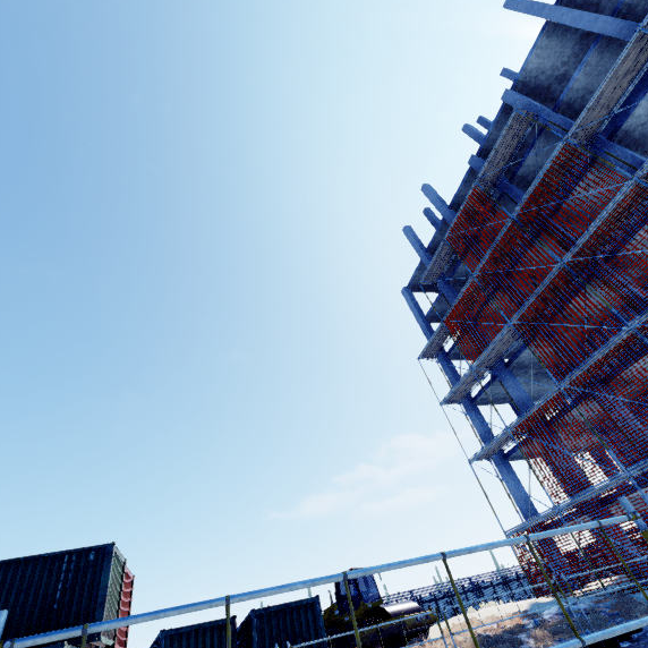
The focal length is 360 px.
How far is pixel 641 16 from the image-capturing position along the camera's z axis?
17.4 metres

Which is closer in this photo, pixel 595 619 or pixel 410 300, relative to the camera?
pixel 595 619

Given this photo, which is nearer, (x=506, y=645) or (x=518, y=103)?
(x=506, y=645)

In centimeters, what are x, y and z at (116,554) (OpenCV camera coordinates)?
(-751, 829, 1284)

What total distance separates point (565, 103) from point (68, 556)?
1176 inches

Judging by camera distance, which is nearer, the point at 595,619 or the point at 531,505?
the point at 595,619

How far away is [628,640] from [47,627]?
53.2 feet

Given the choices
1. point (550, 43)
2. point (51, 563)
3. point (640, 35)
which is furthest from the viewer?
point (550, 43)

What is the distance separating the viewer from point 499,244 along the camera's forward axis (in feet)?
68.8

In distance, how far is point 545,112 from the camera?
20.0 meters

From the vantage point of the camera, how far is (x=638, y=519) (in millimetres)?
2652

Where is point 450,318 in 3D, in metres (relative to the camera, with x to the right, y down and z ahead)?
(8.29, -0.37, 24.33)

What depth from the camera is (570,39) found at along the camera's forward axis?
69.3 feet

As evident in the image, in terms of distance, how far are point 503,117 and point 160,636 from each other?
31.1 m

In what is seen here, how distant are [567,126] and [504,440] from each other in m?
17.0

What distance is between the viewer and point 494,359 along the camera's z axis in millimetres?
22309

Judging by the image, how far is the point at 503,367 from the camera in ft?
75.0

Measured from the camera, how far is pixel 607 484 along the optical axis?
598 inches

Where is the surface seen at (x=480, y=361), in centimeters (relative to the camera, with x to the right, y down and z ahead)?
(935, 224, 2218)

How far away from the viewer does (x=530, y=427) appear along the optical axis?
60.9 feet

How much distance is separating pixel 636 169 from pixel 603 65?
7265 mm

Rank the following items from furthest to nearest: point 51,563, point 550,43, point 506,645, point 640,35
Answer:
1. point 550,43
2. point 640,35
3. point 51,563
4. point 506,645

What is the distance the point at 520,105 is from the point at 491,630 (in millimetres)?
25576
